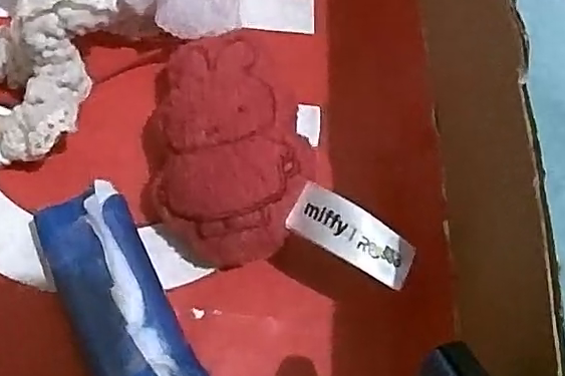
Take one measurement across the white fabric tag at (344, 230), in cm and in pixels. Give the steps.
Real span ≈ 3.3 cm
Edges: (295, 203), (410, 267)
Apparent span = sqrt((410 - 295)^2 + (267 - 203)^2) = 132 px
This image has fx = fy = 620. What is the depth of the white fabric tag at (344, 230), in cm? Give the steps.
Distance from the camera = focal length * real span / apparent span = 620 * 3.3 / 132 = 15.5 cm
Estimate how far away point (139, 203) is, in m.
0.184
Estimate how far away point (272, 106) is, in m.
0.164
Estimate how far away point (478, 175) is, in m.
0.135
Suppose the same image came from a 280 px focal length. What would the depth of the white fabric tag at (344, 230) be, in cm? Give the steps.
Distance from the camera = focal length * real span / apparent span = 280 * 3.3 / 132 = 7.0 cm
